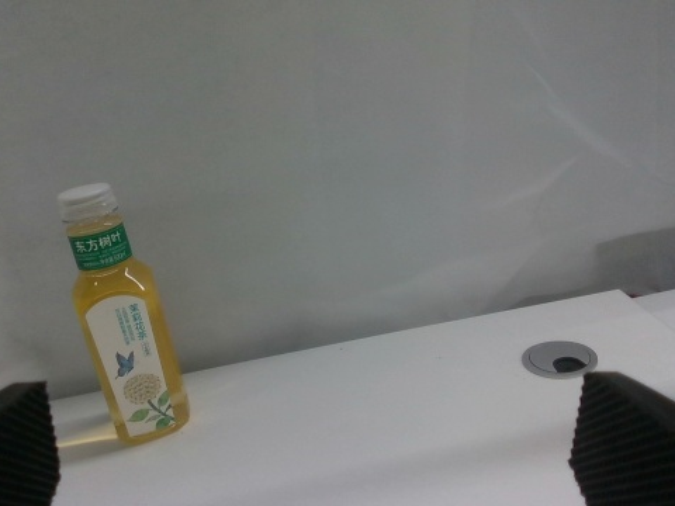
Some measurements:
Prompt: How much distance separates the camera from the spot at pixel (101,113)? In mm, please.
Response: About 541 millimetres.

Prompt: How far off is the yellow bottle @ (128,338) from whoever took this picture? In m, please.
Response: Roughly 0.485 metres.

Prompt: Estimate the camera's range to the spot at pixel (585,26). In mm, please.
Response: It's roughly 591 millimetres from the lens.

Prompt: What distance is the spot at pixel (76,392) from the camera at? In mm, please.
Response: About 631 millimetres.

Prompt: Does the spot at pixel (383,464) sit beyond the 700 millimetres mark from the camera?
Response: no

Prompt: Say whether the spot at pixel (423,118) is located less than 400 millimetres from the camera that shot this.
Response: no

